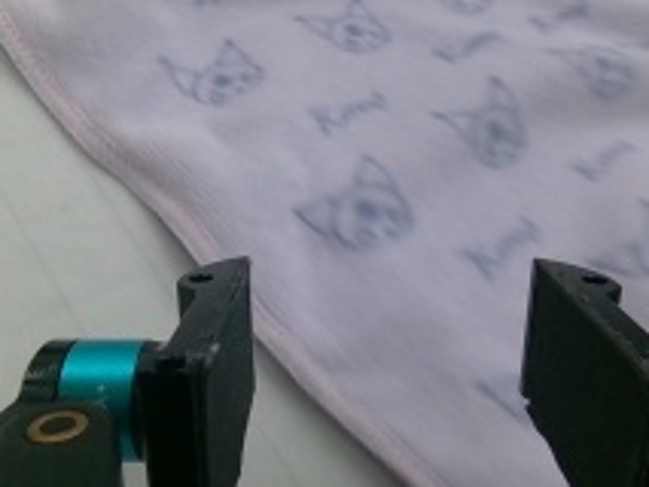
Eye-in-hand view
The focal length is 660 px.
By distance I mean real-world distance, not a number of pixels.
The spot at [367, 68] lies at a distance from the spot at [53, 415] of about 0.164m.
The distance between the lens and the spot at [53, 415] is 0.068m.
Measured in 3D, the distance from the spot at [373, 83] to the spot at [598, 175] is 0.074m.
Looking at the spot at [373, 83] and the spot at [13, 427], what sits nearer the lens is the spot at [13, 427].
